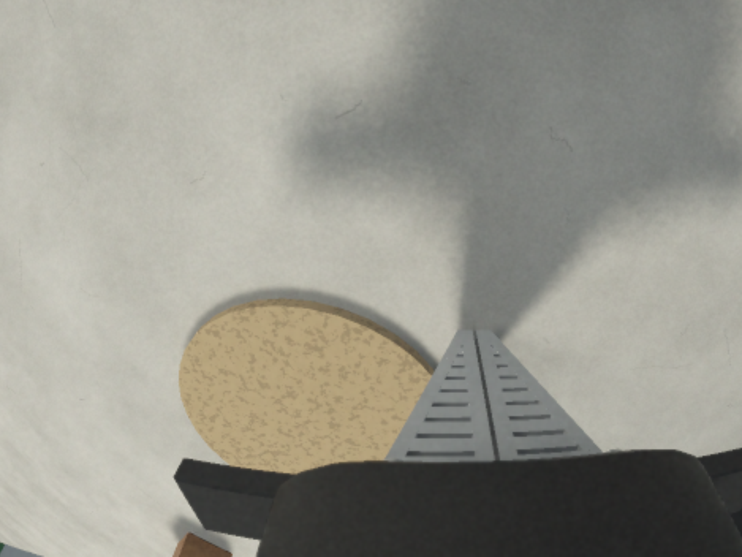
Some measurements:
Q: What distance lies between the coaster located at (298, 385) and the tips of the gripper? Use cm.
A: 5.4 cm.
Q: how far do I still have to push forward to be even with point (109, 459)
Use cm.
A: 0.6 cm.
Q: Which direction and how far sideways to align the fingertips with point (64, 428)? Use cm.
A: Left by 19.9 cm.
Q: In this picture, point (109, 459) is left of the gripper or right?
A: Left.
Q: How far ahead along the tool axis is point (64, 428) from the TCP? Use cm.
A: 0.5 cm.
